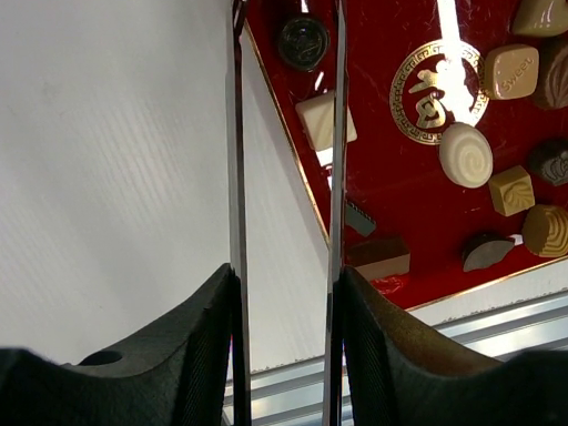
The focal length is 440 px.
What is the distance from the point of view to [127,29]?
0.217 m

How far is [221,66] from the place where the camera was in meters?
0.226

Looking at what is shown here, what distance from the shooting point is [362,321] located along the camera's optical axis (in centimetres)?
9.7

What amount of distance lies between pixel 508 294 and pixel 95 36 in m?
0.295

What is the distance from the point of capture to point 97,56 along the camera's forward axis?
22.1 cm

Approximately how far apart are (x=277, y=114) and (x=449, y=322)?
0.616 ft

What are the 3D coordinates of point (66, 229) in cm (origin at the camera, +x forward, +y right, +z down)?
(25.9, -12.9, 1.0)

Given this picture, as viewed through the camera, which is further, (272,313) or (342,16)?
(272,313)

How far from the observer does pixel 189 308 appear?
4.13 inches

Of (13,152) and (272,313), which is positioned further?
(272,313)

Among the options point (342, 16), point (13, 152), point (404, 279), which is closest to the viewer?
point (342, 16)

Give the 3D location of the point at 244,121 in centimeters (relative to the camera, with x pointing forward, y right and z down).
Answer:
(23.8, -2.1, -4.9)

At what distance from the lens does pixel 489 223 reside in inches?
10.47

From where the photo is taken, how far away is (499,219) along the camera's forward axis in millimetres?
265

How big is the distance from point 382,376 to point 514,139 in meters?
0.218

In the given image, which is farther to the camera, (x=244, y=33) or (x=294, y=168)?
(x=294, y=168)

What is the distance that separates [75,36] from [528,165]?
25.4 centimetres

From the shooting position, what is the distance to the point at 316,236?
268 mm

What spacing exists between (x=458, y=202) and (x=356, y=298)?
17.5cm

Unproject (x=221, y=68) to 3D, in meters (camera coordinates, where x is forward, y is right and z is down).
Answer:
(0.227, -0.032, -0.074)

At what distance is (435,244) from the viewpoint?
27.1 cm

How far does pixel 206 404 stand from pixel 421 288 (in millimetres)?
212

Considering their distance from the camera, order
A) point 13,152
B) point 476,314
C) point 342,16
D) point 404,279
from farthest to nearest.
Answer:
point 476,314 > point 404,279 > point 13,152 > point 342,16
